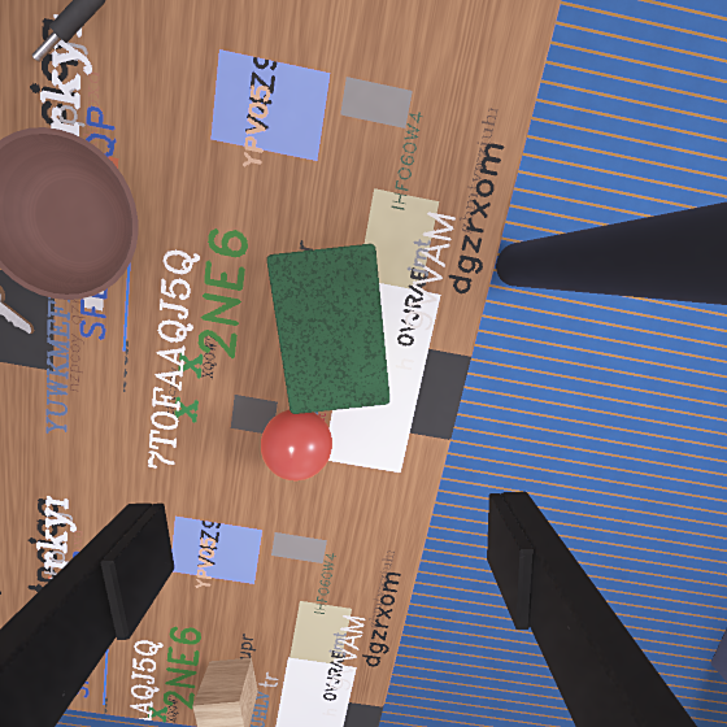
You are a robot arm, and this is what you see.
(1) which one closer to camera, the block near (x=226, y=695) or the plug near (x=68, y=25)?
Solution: plug
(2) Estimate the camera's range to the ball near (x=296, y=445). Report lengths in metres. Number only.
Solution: 0.222
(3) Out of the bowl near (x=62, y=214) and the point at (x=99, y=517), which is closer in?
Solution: bowl near (x=62, y=214)
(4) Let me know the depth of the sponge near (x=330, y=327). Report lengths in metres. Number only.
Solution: 0.220
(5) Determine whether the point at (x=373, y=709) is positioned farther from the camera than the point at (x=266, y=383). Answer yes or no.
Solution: Yes
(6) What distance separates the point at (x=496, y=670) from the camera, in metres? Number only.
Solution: 1.078
